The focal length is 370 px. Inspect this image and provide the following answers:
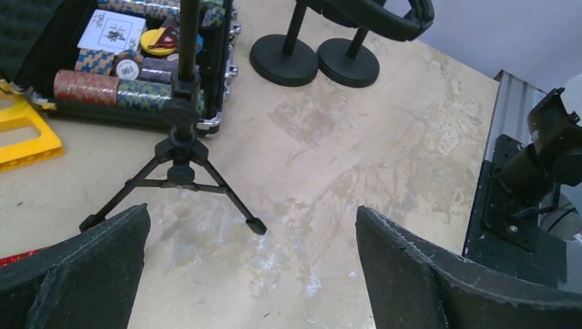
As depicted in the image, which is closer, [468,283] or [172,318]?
[468,283]

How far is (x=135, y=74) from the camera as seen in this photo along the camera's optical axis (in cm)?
44.2

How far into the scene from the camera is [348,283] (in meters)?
0.394

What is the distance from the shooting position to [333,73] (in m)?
0.579

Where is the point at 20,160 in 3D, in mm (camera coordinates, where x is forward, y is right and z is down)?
(364, -281, -4)

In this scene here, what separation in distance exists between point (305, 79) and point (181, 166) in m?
0.314

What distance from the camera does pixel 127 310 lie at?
12.4 cm

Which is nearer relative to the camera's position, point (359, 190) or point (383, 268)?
point (383, 268)

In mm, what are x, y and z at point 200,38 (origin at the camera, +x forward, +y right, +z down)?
(530, -134, -185)

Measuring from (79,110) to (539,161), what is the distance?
54.7 cm

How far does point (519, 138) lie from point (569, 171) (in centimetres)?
18.9

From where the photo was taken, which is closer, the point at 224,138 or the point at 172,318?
the point at 172,318

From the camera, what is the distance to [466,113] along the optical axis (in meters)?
0.628

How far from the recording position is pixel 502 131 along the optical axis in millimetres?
615

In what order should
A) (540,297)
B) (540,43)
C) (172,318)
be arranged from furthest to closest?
(540,43), (172,318), (540,297)

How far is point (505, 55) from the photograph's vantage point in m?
0.710

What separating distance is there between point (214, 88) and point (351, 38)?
1.077 ft

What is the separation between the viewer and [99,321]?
0.338 feet

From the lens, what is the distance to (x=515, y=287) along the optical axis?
75 millimetres

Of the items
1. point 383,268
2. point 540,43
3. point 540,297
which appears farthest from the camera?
point 540,43

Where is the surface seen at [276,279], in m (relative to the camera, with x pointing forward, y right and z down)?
(0.375, -0.016, 0.116)

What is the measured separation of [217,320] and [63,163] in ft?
0.769

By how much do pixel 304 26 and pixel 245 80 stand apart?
19.7 centimetres
